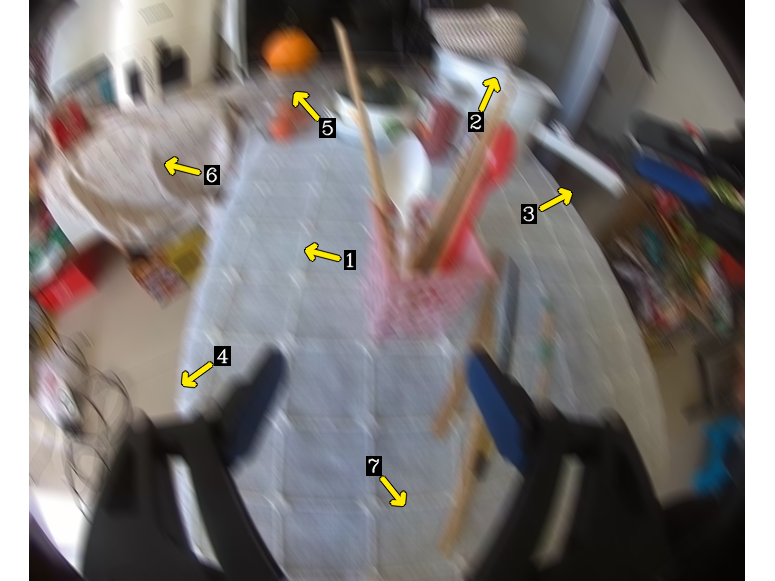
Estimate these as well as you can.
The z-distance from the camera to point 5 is 15 inches.
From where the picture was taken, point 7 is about 6 inches away.
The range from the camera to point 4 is 8 inches.
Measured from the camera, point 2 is 12 inches away.
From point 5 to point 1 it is 12 inches.
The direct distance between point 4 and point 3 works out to 48 inches.
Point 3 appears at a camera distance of 33 inches.
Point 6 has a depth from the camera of 15 inches.
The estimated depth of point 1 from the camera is 11 inches.
